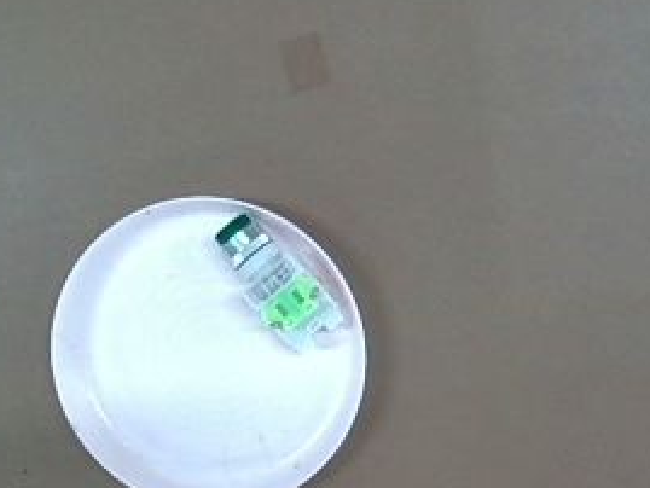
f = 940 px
the surface at 416,61 to the surface at 457,102 dist:
33 mm
distance from the surface at 206,83 to the surface at 177,237:
90 mm
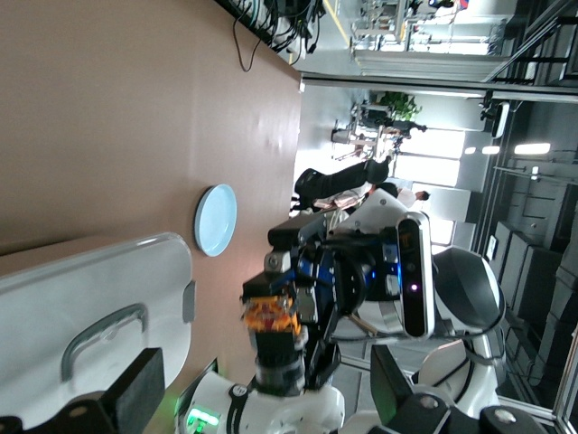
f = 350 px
the surface at 262,159 to the surface at 4,313 dist:
914 mm
distance from the surface at 275,311 to the surface at 221,32:
745 mm
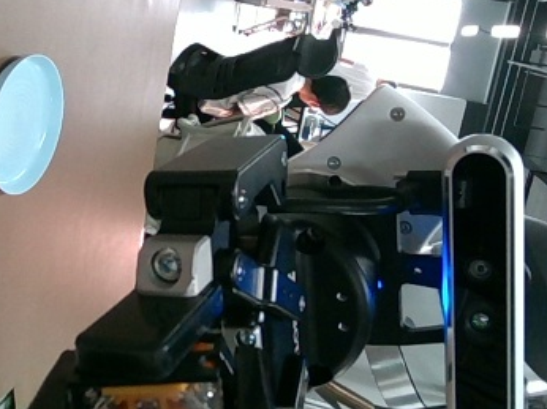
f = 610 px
the surface at 528,255 to the surface at 103,183 dist:
920 mm
distance from the surface at 174,346 to the surface at 10,340:
823 mm
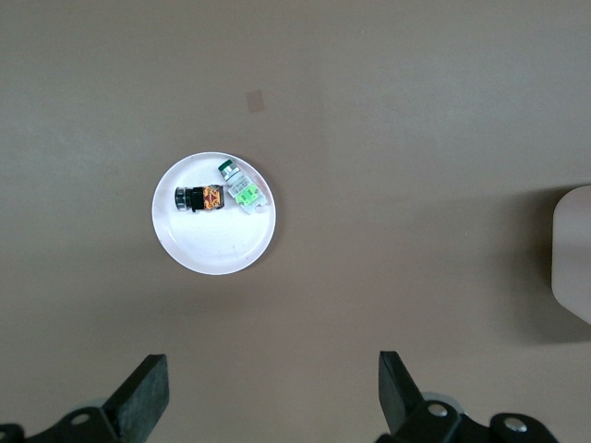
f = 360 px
the surface at 299,424 to the surface at 92,365 dist:
362 mm
distance from the surface at 573,68 to the surface at 305,339:
568 mm
